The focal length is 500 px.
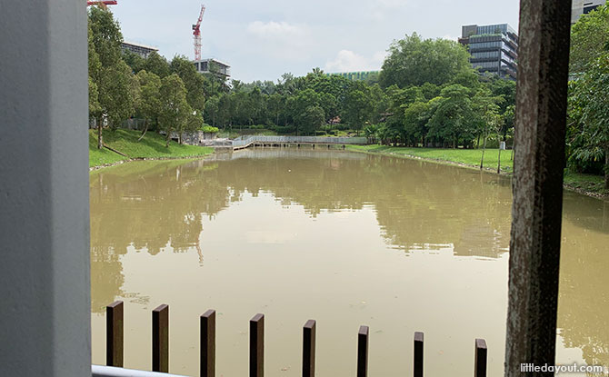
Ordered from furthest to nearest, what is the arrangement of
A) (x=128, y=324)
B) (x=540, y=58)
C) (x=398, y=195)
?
1. (x=398, y=195)
2. (x=128, y=324)
3. (x=540, y=58)

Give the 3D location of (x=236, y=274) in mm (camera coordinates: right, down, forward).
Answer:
(-802, 1023, 5875)

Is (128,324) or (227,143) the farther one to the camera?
(227,143)

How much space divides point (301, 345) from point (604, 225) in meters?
7.74

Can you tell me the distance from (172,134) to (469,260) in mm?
30907

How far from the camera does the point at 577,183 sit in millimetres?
15320

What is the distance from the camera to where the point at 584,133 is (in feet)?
40.7

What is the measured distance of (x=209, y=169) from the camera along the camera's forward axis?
2181cm

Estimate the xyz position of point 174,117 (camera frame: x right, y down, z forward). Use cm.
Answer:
(-773, -420, 2939)

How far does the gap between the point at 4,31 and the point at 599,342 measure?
4.58 meters

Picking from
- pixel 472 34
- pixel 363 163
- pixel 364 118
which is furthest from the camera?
pixel 472 34

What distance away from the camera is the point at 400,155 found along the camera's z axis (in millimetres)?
35094

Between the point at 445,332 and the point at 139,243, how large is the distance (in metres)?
5.04

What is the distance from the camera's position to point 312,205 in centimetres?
1166

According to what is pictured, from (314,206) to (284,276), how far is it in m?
5.74

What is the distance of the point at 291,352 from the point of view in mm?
3828

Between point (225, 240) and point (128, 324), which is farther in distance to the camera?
point (225, 240)

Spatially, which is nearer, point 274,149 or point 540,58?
point 540,58

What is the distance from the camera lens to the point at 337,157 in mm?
32281

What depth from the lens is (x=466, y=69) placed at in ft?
180

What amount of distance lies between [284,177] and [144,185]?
5.47m

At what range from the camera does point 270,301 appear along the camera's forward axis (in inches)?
195

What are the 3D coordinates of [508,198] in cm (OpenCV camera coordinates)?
(536, 26, 1302)
